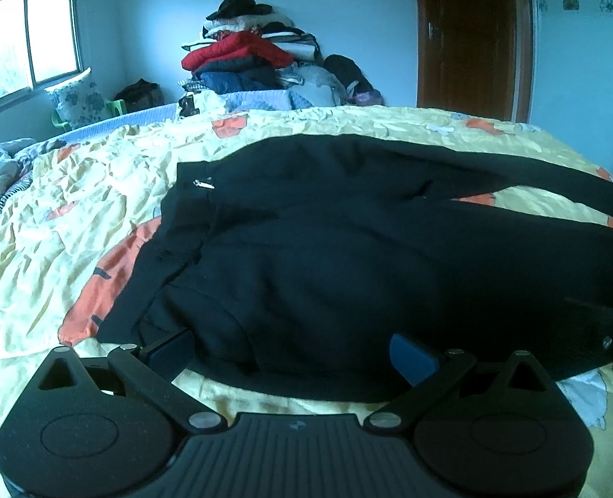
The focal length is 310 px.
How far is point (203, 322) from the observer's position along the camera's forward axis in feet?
0.63

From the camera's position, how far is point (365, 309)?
7.63 inches

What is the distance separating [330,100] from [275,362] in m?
1.97

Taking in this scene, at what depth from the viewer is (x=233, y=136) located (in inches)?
22.20

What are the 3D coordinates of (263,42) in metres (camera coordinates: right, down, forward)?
(-0.265, -1.331, 1.641)

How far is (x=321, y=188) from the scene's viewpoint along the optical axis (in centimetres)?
33.1

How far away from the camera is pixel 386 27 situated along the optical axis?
1.93 meters

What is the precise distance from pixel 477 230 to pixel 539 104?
1483mm

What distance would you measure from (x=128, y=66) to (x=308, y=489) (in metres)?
3.32

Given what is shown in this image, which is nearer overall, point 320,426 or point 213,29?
point 320,426

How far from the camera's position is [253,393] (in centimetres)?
15.7

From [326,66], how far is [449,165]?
2.15 m

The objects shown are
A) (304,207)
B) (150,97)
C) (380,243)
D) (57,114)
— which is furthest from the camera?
(150,97)

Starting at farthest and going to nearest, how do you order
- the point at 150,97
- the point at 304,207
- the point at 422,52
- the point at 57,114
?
the point at 150,97 > the point at 422,52 > the point at 57,114 > the point at 304,207

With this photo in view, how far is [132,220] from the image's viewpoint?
32.3 cm

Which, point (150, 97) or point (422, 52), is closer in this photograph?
point (422, 52)

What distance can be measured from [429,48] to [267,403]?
8.730ft

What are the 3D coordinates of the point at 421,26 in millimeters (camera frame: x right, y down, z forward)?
(925, -1773, 1852)

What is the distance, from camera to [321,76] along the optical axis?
1.88 metres

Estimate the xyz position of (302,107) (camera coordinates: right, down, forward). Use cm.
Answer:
(-1.2, -51.9, 104.8)

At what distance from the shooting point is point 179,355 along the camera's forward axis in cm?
11.9

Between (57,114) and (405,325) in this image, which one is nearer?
(405,325)

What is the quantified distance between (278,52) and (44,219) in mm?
1886
